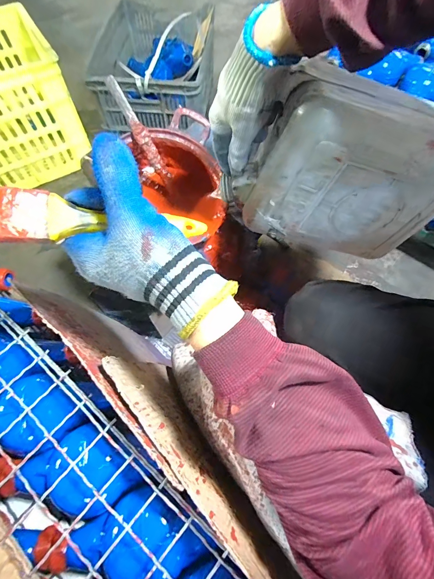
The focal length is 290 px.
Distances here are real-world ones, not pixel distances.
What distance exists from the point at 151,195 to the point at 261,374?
0.42m

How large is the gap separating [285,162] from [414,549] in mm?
336

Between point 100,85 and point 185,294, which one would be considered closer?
point 185,294

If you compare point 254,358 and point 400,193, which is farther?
point 400,193

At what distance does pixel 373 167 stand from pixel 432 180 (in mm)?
78

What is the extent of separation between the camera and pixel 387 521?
0.581 ft

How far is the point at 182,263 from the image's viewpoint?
0.19 metres

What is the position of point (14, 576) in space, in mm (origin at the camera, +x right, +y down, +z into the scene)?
(-166, 234, 237)

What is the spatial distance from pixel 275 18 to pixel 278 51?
21 millimetres

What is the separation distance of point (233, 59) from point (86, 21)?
166.5cm

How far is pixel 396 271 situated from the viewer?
819 mm

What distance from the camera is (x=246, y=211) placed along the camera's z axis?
411 mm

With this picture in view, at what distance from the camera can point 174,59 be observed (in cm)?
88.5

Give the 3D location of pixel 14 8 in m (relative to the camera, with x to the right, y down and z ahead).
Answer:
(-0.575, -0.796, 0.825)

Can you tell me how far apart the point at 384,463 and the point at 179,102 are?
90.0 centimetres

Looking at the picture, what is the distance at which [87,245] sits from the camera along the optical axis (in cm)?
20.6

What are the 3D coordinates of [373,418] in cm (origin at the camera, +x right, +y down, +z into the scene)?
(12.8, 10.5, 23.8)

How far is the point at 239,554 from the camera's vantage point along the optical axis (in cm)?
21.1

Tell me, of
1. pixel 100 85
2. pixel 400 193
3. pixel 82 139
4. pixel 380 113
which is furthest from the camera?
pixel 82 139

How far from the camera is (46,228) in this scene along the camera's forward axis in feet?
0.65

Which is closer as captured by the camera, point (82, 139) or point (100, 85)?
point (100, 85)

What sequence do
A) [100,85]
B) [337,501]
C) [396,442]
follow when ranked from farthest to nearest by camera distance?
[100,85]
[396,442]
[337,501]

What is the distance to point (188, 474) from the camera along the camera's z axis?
0.24m
